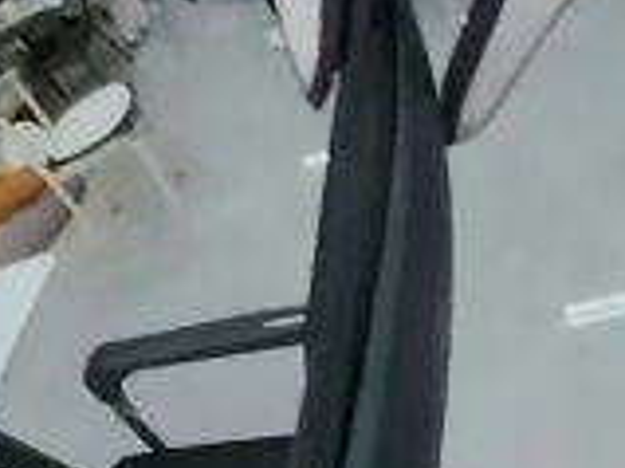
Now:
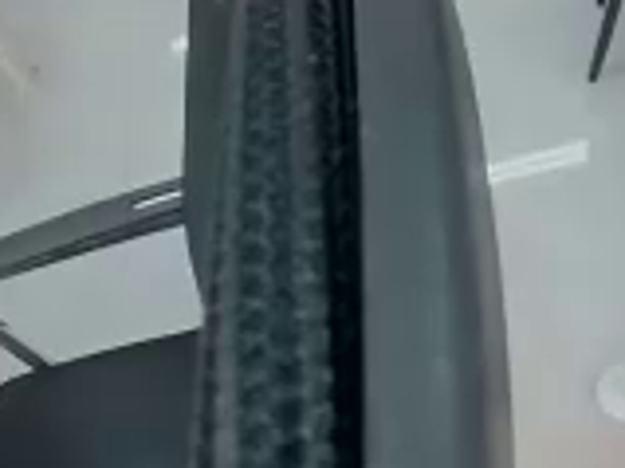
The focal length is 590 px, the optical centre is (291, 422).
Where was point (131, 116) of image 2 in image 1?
[260, 231]
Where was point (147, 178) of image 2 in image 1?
[278, 302]
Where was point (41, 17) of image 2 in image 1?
[189, 129]
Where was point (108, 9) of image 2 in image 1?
[250, 128]
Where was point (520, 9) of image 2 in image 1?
out of view
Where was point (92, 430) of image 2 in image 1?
out of view
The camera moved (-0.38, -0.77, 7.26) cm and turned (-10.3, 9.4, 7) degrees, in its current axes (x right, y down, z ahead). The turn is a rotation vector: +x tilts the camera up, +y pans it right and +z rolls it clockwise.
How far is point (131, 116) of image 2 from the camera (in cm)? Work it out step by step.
In image 1: (260, 231)
Lens distortion: too large to triangulate
Depth by eye: about 157.6 cm
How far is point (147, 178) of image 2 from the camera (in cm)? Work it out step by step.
In image 1: (278, 302)
Lens distortion: too large to triangulate
Depth by eye: about 147.0 cm
